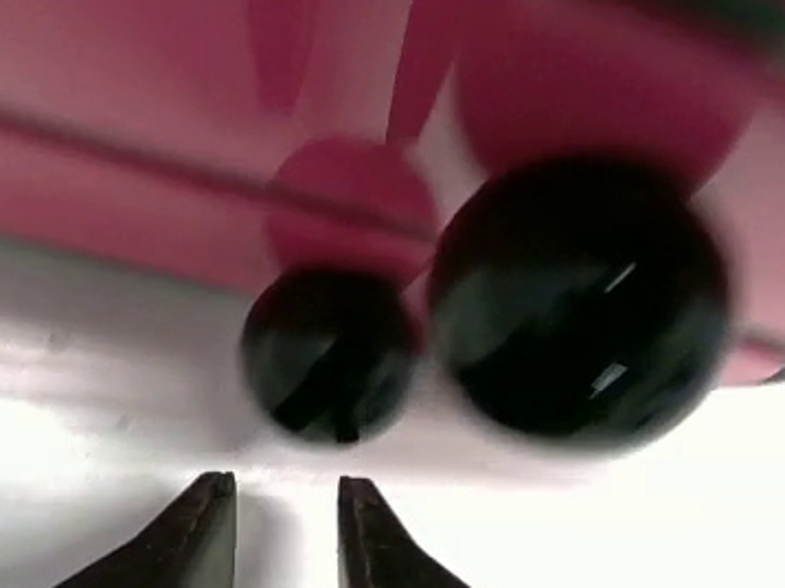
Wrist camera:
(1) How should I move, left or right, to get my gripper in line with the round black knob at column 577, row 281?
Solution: Right.
